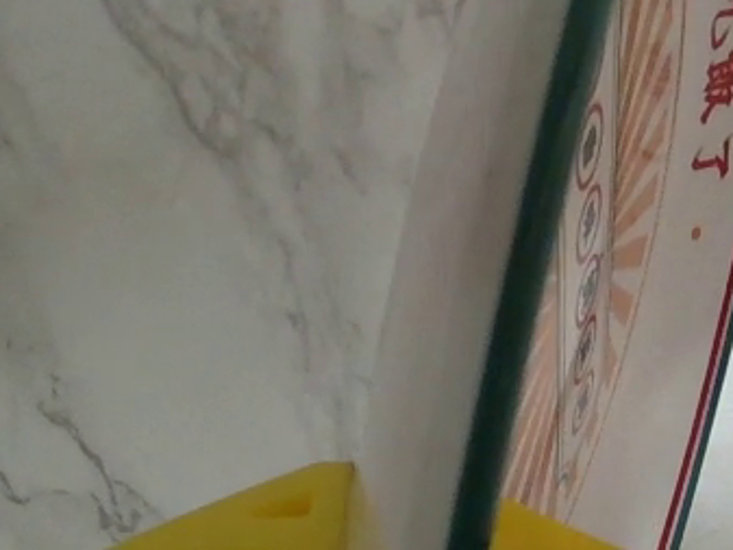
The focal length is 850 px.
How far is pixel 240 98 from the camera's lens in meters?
0.171

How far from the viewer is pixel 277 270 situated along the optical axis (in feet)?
0.593

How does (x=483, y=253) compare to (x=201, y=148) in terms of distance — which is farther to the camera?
(x=201, y=148)

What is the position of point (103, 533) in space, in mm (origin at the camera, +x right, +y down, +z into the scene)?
(-43, 42, 141)

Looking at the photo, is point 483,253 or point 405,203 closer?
point 483,253

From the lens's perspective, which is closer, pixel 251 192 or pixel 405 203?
pixel 251 192

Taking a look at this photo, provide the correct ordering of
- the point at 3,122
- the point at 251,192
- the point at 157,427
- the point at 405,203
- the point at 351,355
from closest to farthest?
the point at 3,122 → the point at 157,427 → the point at 251,192 → the point at 351,355 → the point at 405,203

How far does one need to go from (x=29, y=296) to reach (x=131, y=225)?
2.4 centimetres

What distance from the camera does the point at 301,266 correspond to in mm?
188

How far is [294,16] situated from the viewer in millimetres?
186

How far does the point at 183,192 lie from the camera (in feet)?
0.516

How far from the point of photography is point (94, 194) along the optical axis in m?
0.140

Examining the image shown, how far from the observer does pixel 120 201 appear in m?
0.144

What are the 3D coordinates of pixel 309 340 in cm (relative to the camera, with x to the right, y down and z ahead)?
(-1.3, 1.4, 19.1)

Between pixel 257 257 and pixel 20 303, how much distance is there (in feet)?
0.185

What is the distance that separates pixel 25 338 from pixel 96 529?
3.5 centimetres

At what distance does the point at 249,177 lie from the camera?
17.3 cm

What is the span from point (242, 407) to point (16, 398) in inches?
2.06

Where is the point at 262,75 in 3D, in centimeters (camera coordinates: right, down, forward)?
(-2.2, -4.2, 17.7)

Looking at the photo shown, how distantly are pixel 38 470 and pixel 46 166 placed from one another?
0.153 feet

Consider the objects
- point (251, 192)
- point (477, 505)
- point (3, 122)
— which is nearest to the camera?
point (477, 505)

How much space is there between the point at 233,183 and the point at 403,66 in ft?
0.259

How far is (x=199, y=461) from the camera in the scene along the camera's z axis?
16.0 centimetres
